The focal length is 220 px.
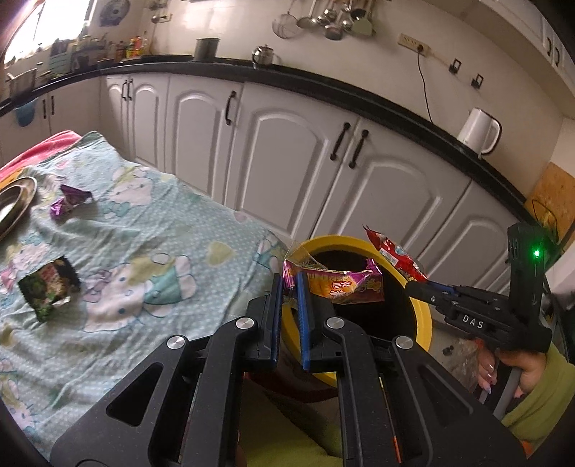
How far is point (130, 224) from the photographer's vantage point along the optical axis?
0.23m

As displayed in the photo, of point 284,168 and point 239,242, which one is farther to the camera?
point 284,168

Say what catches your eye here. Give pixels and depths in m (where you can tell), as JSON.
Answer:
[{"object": "green wrapper", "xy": [49, 285]}, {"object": "yellow bin", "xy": [424, 316], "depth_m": 0.303}, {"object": "red wrapper", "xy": [395, 255], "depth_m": 0.225}, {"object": "steel plate", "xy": [14, 204]}, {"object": "green sleeve", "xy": [534, 394]}, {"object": "purple wrapper", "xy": [70, 202]}]

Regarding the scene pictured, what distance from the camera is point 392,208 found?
2.143ft

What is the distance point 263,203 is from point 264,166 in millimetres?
150

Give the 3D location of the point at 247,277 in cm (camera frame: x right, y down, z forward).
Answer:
(-4.2, 5.1, 22.7)

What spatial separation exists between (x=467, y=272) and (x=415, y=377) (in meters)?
0.89

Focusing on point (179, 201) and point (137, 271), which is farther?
point (179, 201)

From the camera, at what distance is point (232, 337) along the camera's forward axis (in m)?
0.07

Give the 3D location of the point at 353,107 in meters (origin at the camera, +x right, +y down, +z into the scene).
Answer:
(0.184, -0.337, 0.532)

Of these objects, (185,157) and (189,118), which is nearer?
(189,118)

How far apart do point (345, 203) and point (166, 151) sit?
853mm

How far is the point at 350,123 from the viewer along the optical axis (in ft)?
1.87

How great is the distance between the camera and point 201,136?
0.79m

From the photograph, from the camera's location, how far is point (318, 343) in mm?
70

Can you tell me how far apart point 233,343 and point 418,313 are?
14.63 inches

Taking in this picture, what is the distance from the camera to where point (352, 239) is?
404 mm

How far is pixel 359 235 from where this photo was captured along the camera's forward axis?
0.75 metres
